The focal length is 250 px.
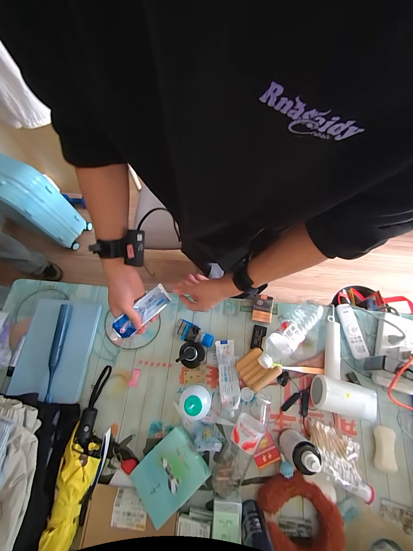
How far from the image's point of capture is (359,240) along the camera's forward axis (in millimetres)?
343

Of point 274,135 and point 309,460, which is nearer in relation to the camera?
point 274,135

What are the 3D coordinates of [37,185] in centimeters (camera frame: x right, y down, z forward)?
(-83.5, -44.7, 121.5)

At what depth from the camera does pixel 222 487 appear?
20.81 inches

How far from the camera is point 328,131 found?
0.20m

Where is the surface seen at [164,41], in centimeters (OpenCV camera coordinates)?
(-3.0, -16.7, 17.6)

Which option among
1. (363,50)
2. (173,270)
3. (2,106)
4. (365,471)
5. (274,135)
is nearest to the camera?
(363,50)

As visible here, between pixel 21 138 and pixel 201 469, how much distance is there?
5.912 ft

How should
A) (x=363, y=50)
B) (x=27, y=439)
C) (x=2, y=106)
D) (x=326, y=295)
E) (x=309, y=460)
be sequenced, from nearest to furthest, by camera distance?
(x=363, y=50) → (x=309, y=460) → (x=27, y=439) → (x=2, y=106) → (x=326, y=295)

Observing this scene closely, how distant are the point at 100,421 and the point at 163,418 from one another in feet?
0.52

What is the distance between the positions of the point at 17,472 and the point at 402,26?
30.72 inches

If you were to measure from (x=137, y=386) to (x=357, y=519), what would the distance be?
1.849ft

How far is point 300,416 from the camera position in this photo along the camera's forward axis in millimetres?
605

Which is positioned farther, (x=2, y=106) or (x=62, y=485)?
(x=2, y=106)

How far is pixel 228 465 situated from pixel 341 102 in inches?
26.57

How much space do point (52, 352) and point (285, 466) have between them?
632 mm

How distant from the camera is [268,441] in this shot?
0.57m

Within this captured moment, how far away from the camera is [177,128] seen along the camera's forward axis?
0.25 metres

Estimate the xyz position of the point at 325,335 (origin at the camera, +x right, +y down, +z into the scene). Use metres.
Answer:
(0.320, 0.161, 0.663)

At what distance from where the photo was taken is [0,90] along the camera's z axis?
0.95m

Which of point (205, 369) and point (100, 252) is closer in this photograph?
point (100, 252)

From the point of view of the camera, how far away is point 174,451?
0.54 m

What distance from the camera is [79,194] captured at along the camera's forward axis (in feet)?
5.81
